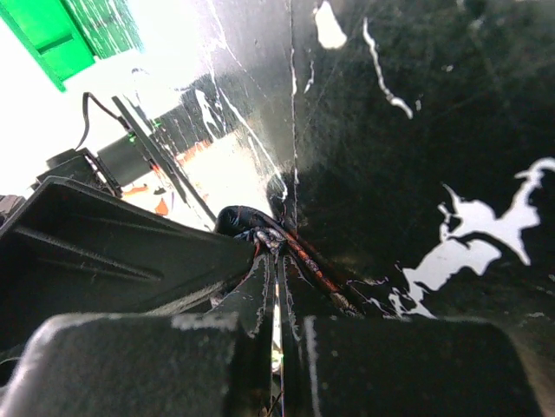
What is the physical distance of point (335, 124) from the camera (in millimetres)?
63

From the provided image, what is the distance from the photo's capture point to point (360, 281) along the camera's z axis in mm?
100

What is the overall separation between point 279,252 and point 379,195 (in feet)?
0.253

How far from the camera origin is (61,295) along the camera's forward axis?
0.110 metres

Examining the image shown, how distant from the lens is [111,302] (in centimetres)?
11.0

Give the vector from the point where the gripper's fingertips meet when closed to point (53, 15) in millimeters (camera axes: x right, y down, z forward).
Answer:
(-249, -236, 221)

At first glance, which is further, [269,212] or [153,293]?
[269,212]

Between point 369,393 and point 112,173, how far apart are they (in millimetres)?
493

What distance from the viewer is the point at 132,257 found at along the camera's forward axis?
0.121m

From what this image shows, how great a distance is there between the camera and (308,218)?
10.7 cm

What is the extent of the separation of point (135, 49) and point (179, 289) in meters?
0.138

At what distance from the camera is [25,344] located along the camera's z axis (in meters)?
0.099

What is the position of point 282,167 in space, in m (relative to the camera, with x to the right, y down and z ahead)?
(0.000, -0.013, 0.099)

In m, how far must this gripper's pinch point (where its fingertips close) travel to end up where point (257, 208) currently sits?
0.024

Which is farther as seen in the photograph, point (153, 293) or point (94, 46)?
point (94, 46)

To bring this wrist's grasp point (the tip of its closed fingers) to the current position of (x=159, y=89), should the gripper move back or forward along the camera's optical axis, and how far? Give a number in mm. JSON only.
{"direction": "forward", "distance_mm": 42}

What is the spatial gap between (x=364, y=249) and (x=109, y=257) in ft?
0.289

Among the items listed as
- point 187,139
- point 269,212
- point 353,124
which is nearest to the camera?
point 353,124

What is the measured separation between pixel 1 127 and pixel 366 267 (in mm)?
836

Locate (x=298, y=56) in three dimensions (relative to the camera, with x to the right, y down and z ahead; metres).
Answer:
(0.003, -0.028, 0.060)

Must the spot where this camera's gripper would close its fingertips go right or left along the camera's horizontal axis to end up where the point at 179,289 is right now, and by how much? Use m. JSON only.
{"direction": "left", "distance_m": 0.032}

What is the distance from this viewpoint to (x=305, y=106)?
0.224 feet

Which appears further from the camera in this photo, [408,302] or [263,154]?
[263,154]

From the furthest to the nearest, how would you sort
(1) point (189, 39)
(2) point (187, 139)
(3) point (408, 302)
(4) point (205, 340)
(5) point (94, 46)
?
(5) point (94, 46) > (2) point (187, 139) > (1) point (189, 39) > (3) point (408, 302) > (4) point (205, 340)

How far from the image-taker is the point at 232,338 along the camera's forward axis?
3.5 centimetres

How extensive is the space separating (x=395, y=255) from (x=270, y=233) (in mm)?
72

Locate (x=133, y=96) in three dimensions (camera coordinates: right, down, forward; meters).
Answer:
(-0.142, -0.110, 0.323)
